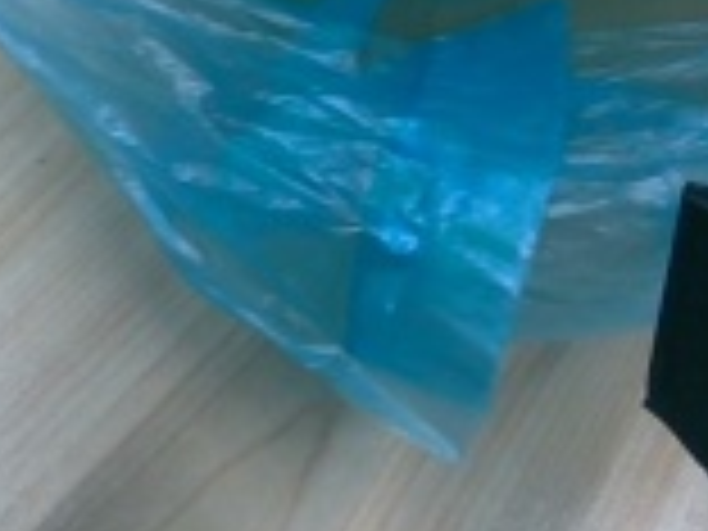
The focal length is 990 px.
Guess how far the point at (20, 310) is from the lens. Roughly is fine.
133 mm
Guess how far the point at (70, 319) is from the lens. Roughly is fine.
133 mm
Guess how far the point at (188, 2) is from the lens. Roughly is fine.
139 mm
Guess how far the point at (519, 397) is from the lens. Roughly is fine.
141 mm
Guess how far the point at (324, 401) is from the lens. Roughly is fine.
134 mm
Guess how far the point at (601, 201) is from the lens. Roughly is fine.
146 mm
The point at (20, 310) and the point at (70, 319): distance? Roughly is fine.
7 mm
